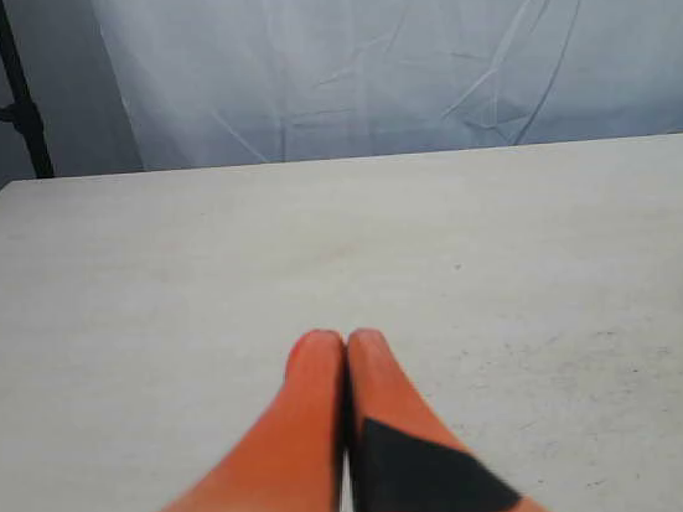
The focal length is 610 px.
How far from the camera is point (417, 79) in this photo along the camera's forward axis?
66.7 centimetres

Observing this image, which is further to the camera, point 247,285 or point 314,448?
point 247,285

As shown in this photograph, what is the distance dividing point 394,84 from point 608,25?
22.9 cm

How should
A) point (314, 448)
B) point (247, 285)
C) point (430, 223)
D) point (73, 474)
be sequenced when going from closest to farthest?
1. point (314, 448)
2. point (73, 474)
3. point (247, 285)
4. point (430, 223)

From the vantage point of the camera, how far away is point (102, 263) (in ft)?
1.677

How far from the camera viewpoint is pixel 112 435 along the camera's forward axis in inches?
14.00

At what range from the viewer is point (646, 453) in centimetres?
32.1

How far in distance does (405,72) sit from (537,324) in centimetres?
36.0

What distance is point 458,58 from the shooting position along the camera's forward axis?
25.81 inches

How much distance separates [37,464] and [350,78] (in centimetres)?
48.1

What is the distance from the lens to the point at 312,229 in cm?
52.9

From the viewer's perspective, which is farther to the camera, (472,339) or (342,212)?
(342,212)

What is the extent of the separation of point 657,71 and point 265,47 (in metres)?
0.424

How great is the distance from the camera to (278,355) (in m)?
0.400

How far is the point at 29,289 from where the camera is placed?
0.486 m

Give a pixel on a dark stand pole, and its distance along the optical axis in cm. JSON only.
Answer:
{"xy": [11, 63], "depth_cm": 63.5}

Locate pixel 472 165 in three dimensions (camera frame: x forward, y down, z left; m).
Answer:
(0.612, -0.091, -0.132)

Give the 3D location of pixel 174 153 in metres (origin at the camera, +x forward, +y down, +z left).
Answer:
(0.722, -0.123, 0.200)
